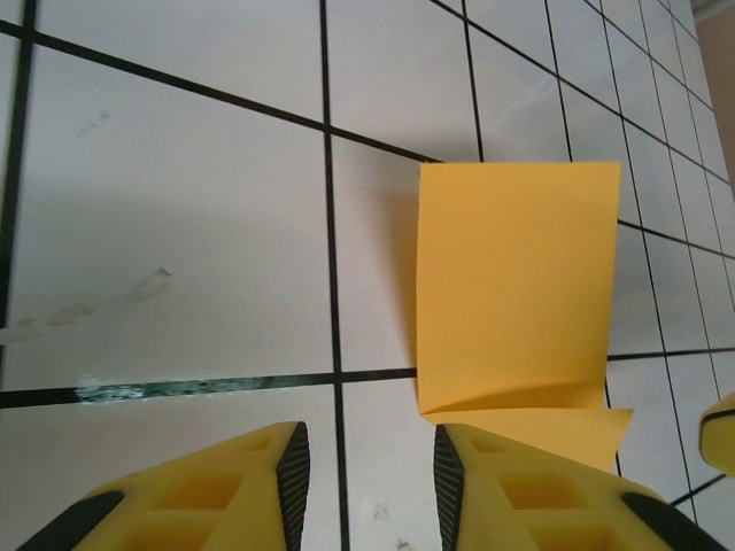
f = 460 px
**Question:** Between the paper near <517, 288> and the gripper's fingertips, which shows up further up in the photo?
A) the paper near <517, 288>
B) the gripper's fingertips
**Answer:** A

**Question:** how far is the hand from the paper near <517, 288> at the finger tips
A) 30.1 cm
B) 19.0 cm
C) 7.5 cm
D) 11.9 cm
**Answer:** D

